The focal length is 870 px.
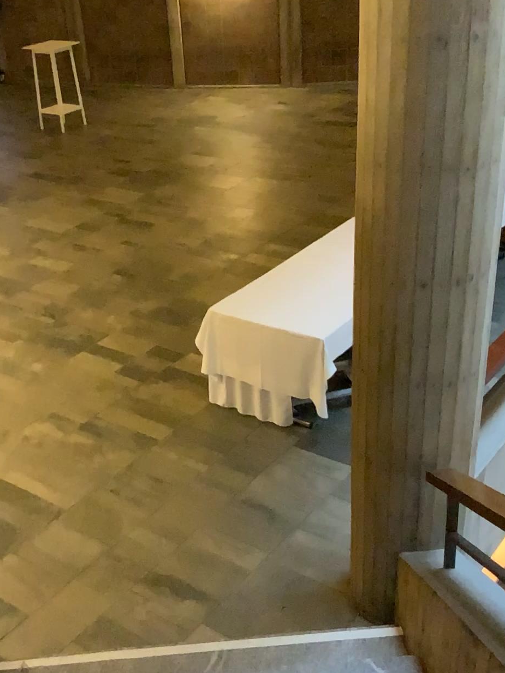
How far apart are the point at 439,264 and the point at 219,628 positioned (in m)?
2.04

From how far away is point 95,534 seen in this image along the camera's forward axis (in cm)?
487

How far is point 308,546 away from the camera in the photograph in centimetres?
471

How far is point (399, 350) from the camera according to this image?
3441mm

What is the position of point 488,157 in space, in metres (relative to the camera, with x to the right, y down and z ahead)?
(0.82, -0.62, 3.12)

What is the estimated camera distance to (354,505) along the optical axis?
156 inches

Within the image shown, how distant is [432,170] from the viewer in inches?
122

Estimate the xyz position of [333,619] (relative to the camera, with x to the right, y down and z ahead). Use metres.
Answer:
(0.38, 1.34, 4.10)

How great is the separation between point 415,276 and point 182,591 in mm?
2099

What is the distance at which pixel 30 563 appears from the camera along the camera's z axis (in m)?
4.64

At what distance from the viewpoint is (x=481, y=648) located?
2.81m

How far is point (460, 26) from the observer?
2875mm

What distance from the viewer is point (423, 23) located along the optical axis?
2.88m

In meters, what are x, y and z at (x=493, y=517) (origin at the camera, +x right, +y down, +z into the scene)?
(0.76, 0.58, 2.80)
